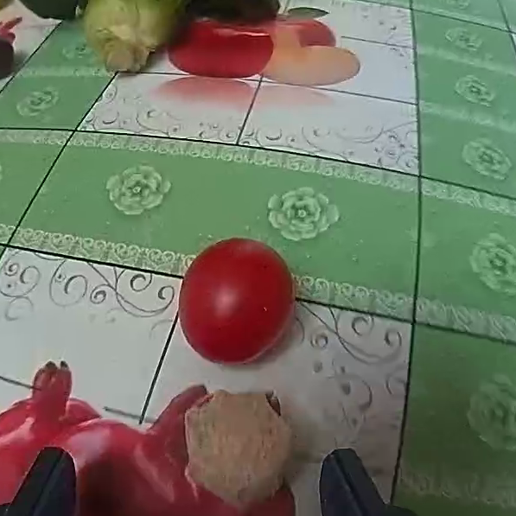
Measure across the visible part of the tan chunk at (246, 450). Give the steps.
Real size ≈ 2.5 cm
Edges: (187, 450), (297, 450)
Apparent size = 297 - 187 = 110 px
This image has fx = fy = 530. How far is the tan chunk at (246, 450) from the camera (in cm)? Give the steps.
Distance = focal length * real size / apparent size = 530 * 2.5 / 110 = 12.0 cm
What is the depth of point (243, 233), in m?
0.167
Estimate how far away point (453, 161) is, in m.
0.174
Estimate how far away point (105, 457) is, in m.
0.134
